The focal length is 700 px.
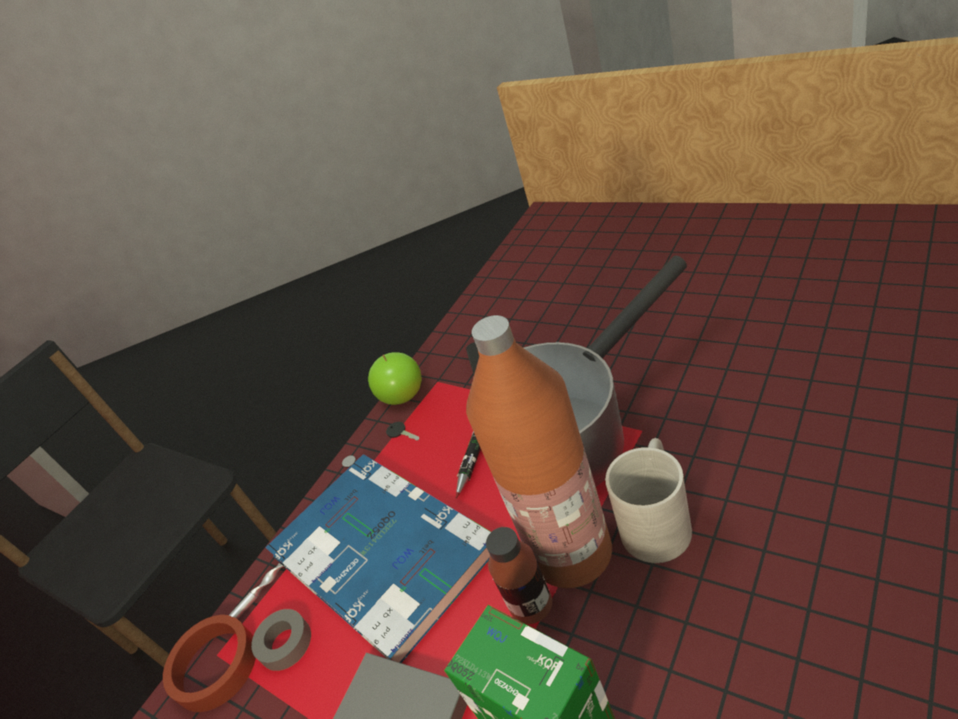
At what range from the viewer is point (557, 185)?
50.15 inches

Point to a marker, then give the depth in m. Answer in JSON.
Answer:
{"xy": [468, 464], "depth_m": 0.850}

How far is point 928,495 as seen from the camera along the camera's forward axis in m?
0.669

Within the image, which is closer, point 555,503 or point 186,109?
point 555,503

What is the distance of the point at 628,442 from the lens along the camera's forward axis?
32.39 inches

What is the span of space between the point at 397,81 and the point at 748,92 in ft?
7.527

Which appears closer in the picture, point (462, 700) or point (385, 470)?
point (462, 700)

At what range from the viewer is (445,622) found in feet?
2.351

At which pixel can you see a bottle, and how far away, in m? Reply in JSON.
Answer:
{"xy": [537, 457], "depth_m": 0.578}

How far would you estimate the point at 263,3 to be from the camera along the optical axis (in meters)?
2.717

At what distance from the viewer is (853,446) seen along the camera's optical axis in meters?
0.733

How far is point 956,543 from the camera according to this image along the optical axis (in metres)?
0.628

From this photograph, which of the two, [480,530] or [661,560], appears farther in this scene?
[480,530]

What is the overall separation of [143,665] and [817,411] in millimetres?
1952

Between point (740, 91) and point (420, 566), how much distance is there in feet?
2.608

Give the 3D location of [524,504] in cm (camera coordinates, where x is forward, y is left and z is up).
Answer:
(62.2, -4.1, -13.0)

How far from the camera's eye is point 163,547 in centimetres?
162.5

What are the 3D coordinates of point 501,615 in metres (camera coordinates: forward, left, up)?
(0.539, -0.018, -0.198)

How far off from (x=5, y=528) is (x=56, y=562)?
1189mm
